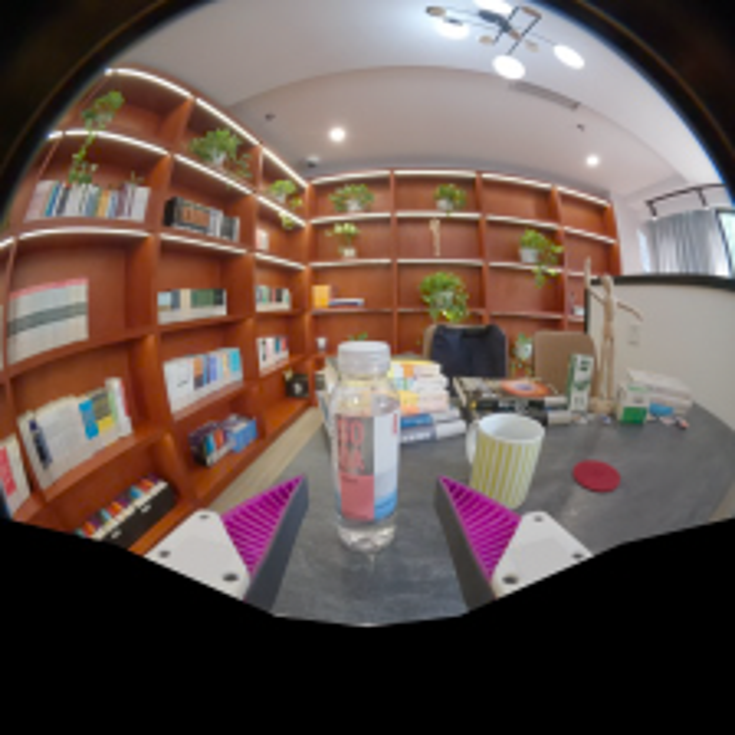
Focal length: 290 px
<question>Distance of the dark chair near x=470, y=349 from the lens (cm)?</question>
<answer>About 115.1 cm</answer>
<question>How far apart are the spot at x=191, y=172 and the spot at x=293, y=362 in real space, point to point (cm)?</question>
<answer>About 181.1 cm</answer>
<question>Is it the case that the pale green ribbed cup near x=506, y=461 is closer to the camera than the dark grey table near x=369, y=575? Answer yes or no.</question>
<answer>No</answer>
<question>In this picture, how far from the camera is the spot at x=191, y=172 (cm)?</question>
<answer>About 111.1 cm</answer>
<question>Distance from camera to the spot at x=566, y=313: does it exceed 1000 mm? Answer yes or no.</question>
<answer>Yes</answer>
